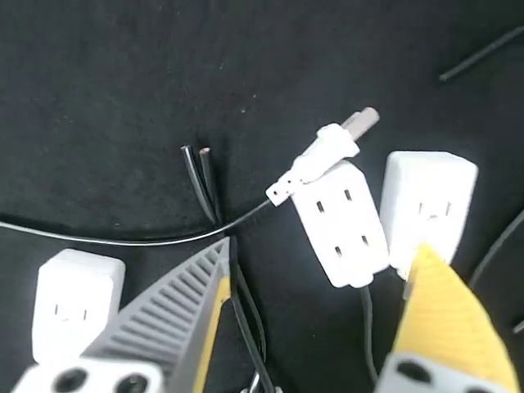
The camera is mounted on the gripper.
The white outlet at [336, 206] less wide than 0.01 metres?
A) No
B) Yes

A

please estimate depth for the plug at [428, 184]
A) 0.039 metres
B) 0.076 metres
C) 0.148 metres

C

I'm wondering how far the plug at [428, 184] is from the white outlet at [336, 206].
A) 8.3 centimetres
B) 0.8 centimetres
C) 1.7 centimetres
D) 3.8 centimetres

D

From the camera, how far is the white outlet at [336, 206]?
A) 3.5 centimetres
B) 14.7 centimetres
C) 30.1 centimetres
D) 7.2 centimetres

B

